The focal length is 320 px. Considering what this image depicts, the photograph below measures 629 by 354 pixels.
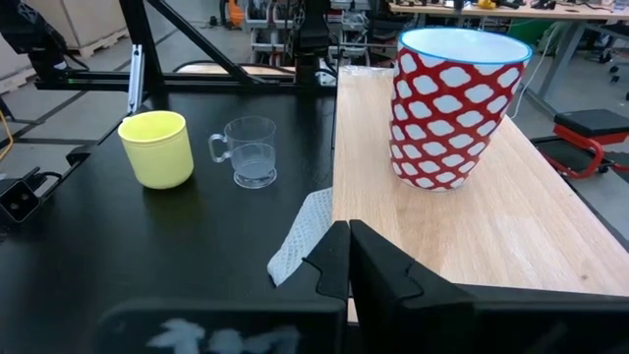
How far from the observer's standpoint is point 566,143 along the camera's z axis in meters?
2.29

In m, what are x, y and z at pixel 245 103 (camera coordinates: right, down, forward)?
(-0.159, -0.165, 0.703)

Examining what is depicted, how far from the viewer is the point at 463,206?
0.24m

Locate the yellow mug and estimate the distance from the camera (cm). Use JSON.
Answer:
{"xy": [157, 147], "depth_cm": 41.9}

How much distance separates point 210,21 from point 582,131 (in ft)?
14.06

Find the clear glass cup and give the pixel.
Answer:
[246,150]

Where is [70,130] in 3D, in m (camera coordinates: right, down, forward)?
(-1.848, -0.356, 2.342)

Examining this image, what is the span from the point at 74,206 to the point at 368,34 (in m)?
2.44

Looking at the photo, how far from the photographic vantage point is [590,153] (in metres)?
2.15

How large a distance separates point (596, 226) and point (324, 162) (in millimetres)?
364

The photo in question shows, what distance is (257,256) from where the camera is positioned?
379 mm

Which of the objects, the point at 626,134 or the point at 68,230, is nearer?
the point at 68,230

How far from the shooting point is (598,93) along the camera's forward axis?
342.5cm

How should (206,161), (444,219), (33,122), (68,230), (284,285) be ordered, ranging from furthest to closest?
(33,122) > (206,161) > (68,230) > (444,219) > (284,285)

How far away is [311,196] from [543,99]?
3.84m

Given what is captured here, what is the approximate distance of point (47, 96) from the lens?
2.80 meters

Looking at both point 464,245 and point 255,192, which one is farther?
point 255,192

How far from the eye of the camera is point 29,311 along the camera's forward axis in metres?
0.32

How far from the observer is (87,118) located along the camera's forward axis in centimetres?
250.3
